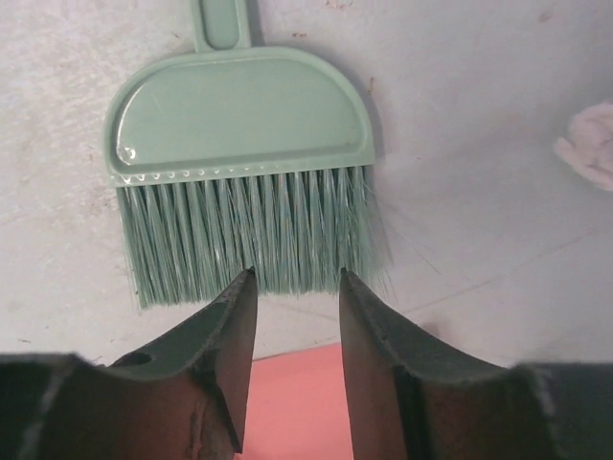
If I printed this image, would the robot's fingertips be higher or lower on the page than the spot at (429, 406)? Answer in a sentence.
In the image, the robot's fingertips appear higher than the spot at (429, 406).

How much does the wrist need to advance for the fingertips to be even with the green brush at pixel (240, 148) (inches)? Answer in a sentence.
In the gripper's forward direction, the gap from the tips to the green brush at pixel (240, 148) measures 2.7 in.

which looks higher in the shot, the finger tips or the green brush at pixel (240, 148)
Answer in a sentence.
The green brush at pixel (240, 148) is higher in the shot.

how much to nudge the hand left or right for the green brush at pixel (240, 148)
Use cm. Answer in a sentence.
Laterally, the green brush at pixel (240, 148) lies away from the gripper tips by 2.6 cm to the left.

